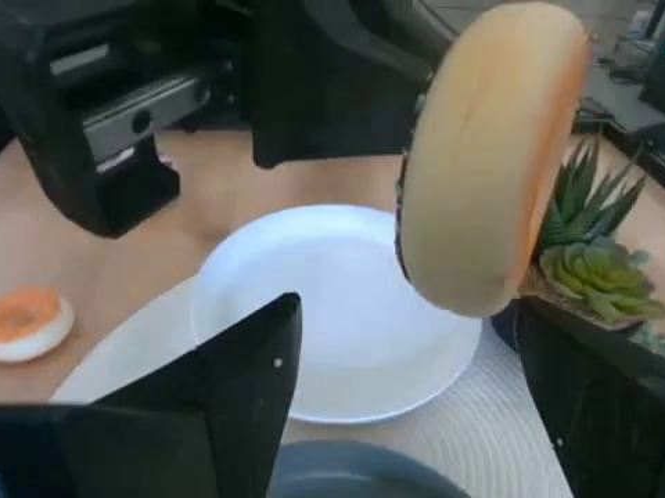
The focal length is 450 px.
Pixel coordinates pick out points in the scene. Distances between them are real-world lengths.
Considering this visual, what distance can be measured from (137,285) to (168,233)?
0.205 feet

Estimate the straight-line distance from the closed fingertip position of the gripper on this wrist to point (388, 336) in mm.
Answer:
203

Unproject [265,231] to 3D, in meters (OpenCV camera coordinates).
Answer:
(-0.053, -0.014, 0.366)

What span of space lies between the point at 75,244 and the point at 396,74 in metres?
0.329

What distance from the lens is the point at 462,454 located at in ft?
0.815

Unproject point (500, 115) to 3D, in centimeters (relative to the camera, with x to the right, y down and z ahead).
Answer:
(3.3, -2.6, 8.5)

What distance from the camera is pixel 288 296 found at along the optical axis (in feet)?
0.344

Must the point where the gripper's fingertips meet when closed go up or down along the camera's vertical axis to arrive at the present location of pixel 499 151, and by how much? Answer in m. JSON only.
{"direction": "up", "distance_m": 0.037}

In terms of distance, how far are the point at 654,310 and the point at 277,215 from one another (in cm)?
27.3

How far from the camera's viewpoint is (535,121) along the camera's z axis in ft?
0.275

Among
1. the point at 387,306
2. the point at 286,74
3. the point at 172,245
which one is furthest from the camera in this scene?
the point at 172,245

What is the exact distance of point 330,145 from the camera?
15.2cm

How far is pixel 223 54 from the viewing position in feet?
0.424

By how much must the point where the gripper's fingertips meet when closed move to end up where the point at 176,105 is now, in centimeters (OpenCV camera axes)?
(-6.0, -5.6, 1.3)

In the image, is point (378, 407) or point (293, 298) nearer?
point (293, 298)

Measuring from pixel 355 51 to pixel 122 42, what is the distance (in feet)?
0.192

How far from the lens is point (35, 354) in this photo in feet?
0.923

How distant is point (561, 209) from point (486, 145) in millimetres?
223

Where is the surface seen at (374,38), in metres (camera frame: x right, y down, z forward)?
(0.013, -0.064, 0.134)

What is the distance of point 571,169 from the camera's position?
0.282 m

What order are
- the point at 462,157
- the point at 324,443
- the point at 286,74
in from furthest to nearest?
the point at 324,443, the point at 286,74, the point at 462,157

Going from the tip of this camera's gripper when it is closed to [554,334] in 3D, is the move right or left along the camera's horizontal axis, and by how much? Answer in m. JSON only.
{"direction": "right", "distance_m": 0.024}

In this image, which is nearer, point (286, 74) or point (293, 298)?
point (293, 298)

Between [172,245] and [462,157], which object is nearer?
[462,157]

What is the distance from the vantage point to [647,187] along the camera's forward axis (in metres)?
0.501

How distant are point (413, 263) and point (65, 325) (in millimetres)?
272

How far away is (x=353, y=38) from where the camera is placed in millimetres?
129
